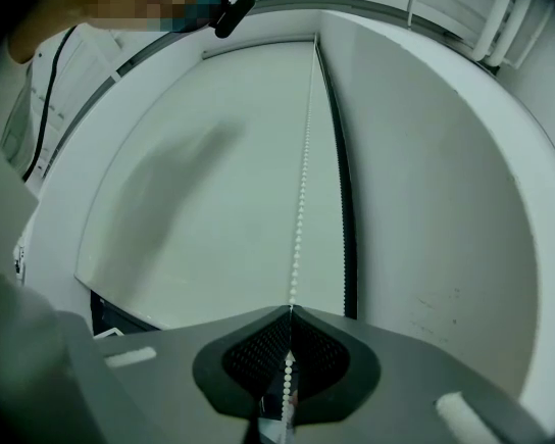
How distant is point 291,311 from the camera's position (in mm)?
98

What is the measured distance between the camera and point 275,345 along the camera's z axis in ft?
0.274

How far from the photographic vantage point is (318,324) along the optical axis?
76 millimetres

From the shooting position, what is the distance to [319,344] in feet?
0.224

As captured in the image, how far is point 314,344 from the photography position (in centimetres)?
7.3

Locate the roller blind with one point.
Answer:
(192,180)

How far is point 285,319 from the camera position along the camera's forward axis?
0.095 meters

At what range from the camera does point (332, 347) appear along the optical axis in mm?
59

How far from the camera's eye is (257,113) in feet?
1.100

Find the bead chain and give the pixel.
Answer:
(299, 211)
